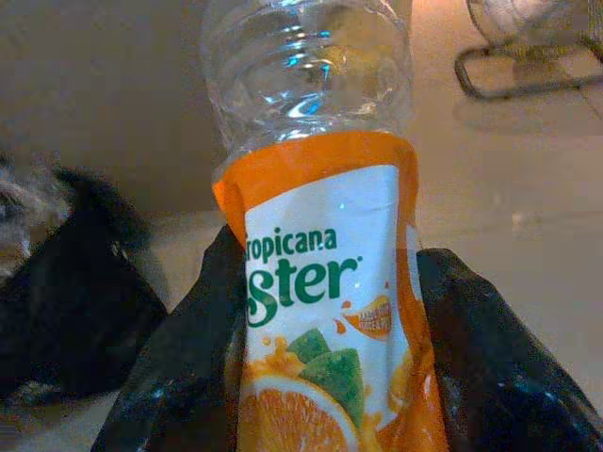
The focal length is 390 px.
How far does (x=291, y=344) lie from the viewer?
6.5 centimetres

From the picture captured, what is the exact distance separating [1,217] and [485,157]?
102.9cm

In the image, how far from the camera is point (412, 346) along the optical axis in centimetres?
6.9

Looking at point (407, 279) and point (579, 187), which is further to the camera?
point (579, 187)

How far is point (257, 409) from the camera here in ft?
0.22

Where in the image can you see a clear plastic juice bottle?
[320, 264]

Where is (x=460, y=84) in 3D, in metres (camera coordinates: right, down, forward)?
(0.446, -0.404, 1.095)

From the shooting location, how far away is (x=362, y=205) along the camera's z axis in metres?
0.07

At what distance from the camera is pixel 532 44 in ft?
3.46

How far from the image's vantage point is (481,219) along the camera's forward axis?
0.89 meters

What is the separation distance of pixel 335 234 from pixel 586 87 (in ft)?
4.23

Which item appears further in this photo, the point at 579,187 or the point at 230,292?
the point at 579,187

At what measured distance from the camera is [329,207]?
0.220ft

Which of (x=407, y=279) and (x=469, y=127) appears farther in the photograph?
(x=469, y=127)

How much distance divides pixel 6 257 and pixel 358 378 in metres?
0.74

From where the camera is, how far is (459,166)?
0.96 m

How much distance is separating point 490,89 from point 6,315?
3.944 feet

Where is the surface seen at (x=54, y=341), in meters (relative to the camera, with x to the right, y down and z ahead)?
(-0.416, 0.193, 0.634)
